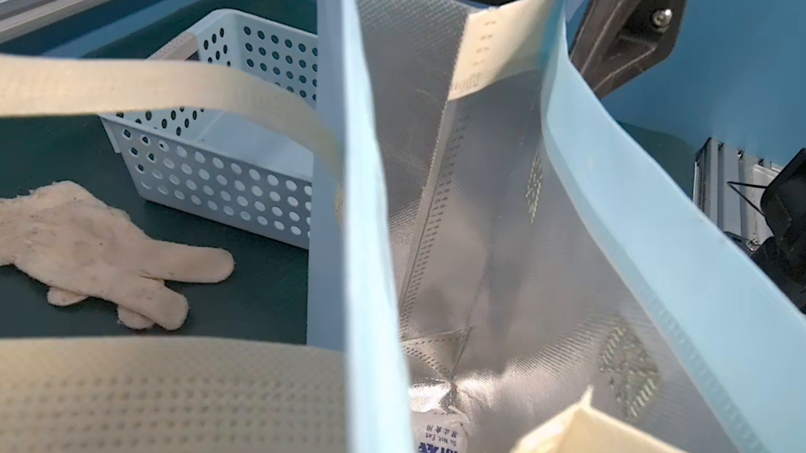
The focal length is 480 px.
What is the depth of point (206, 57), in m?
0.471
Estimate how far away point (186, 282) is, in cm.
37.9
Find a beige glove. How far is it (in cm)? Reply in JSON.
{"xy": [73, 243], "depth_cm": 36.6}
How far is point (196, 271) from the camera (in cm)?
37.9
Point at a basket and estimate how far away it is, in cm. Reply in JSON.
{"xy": [207, 162], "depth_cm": 37.5}
